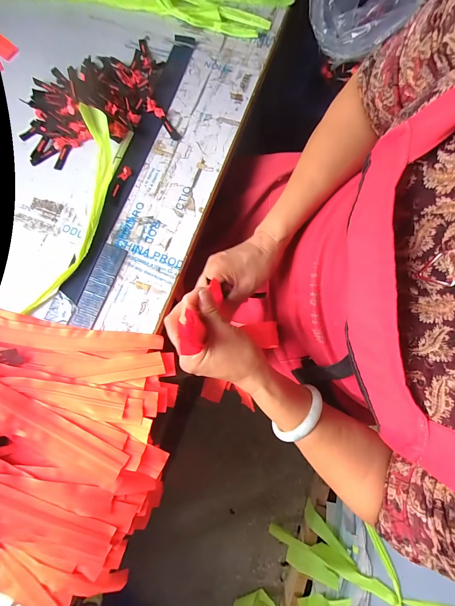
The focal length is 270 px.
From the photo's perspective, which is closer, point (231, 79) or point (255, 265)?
point (255, 265)

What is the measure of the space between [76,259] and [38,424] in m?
0.23

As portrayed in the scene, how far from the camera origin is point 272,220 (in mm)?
344

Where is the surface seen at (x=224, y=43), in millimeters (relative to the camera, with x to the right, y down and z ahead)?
(-6, -469, 482)

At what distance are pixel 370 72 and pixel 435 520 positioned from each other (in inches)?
16.58

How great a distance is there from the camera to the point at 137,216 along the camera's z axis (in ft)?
1.40

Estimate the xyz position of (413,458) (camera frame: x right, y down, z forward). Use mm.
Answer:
(133, 111, 190)

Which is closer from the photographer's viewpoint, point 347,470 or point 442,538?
point 442,538

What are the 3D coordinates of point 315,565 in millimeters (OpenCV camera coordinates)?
(286, 851, 865)

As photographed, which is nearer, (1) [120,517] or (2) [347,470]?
(2) [347,470]

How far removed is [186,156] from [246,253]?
9.28 inches

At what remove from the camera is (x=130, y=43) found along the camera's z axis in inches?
19.27

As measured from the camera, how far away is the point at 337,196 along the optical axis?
1.074ft

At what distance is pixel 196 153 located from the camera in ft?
1.45

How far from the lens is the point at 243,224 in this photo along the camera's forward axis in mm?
503

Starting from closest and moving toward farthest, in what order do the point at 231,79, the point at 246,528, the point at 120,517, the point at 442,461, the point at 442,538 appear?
1. the point at 442,461
2. the point at 442,538
3. the point at 120,517
4. the point at 231,79
5. the point at 246,528

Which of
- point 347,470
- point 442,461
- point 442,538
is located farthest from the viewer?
point 347,470

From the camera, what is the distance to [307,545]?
2.902 feet

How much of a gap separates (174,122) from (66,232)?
0.26 metres

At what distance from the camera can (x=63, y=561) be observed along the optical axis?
0.32 metres

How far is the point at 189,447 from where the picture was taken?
43.44 inches

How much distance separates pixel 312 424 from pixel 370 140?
1.092 feet

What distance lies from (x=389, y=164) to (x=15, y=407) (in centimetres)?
47.4
